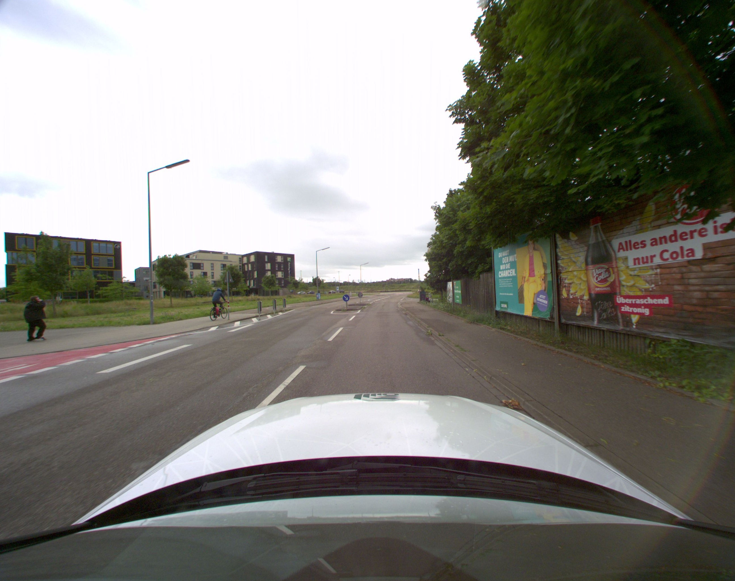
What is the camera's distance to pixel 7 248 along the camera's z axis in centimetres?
5864

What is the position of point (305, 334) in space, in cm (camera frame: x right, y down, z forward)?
(-243, 164, 990)

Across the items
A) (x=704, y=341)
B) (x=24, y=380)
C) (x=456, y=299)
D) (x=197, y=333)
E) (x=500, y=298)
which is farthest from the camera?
(x=456, y=299)

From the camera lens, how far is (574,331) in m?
6.67

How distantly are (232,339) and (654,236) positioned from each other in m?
11.1

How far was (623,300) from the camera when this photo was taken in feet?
17.0

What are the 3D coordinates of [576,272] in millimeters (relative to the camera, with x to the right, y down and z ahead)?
(4651, -369, 6282)

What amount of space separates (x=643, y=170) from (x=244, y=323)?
636 inches

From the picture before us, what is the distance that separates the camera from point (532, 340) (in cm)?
697

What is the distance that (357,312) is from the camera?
66.9 ft

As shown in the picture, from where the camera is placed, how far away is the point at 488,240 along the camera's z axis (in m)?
7.81

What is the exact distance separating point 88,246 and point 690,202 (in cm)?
9830

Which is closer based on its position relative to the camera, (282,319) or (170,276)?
(282,319)

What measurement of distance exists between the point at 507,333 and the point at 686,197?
566 cm

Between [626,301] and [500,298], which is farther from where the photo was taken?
[500,298]

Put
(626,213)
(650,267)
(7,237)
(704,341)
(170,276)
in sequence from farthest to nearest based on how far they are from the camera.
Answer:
1. (7,237)
2. (170,276)
3. (626,213)
4. (650,267)
5. (704,341)

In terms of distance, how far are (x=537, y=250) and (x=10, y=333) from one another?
2362 centimetres

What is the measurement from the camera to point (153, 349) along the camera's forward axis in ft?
27.0

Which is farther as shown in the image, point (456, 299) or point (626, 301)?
point (456, 299)

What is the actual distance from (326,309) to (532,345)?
20.1m

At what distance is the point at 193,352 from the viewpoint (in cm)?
762

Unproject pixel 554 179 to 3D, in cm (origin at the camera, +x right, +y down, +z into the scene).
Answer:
(183, -108, 276)

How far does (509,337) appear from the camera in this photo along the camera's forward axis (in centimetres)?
777
